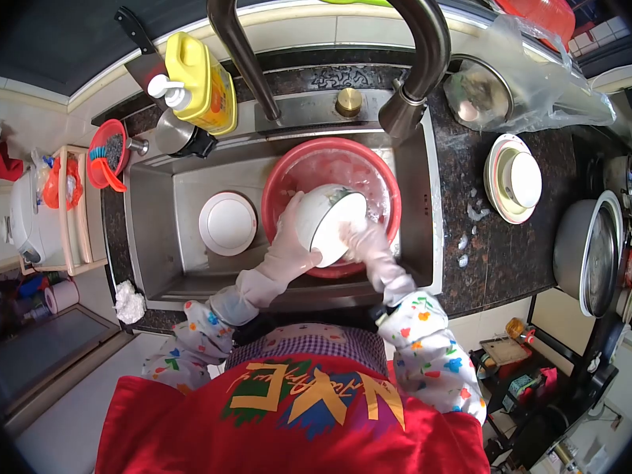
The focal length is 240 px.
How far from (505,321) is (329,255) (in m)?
1.551

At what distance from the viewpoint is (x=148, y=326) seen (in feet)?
1.695

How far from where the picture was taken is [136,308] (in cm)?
47.9

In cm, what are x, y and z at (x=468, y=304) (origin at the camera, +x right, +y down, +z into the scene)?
(36.4, 16.3, 47.9)

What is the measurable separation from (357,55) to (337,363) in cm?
56.6

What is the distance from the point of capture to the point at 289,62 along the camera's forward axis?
2.563 feet

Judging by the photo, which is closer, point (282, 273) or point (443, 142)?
point (282, 273)

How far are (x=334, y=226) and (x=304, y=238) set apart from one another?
0.133 metres

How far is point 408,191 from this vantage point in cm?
58.7

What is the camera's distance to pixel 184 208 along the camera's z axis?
2.211ft

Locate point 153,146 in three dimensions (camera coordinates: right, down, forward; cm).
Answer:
(-38.4, -21.1, 44.9)

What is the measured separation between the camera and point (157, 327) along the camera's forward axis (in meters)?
0.512

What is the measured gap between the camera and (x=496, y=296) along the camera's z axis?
0.474 m

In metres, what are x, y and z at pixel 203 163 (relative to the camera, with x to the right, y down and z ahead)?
(-0.337, -0.218, 0.644)

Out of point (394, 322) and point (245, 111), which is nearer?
point (394, 322)

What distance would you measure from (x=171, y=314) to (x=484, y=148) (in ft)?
2.779

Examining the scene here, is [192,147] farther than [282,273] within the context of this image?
Yes

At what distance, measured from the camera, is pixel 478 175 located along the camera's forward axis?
1.444 feet

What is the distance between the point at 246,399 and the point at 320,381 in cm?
7.8

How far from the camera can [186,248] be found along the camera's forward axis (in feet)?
2.244

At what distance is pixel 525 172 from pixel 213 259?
0.829 meters
